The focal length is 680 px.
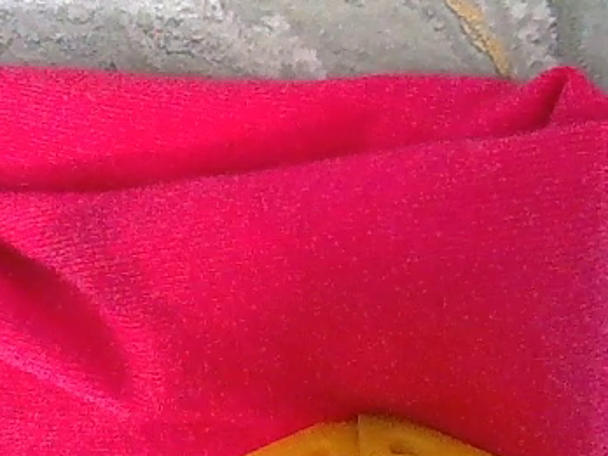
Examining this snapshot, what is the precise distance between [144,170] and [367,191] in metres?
0.031

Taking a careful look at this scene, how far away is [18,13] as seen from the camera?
0.343 ft

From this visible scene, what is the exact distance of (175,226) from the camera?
0.086 metres

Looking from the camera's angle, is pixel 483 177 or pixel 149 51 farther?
pixel 149 51

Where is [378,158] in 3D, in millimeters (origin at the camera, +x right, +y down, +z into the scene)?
(9, -8, 78)

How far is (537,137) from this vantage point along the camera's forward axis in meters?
0.072

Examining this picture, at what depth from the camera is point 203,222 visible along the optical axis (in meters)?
0.085

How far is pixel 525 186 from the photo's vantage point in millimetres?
73

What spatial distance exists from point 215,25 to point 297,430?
0.180ft

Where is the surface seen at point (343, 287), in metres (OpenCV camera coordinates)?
(0.005, 0.007, 0.083)

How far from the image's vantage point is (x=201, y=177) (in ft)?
0.292

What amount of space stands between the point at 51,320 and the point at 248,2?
1.95 inches

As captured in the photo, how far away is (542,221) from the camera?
0.074 metres

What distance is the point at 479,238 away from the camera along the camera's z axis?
7.6 cm

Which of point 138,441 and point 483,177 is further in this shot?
point 138,441

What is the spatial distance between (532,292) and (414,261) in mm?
14

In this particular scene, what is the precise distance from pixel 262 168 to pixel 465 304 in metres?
0.030

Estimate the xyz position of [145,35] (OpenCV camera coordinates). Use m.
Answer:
(-0.022, -0.027, 0.096)

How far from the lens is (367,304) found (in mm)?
82
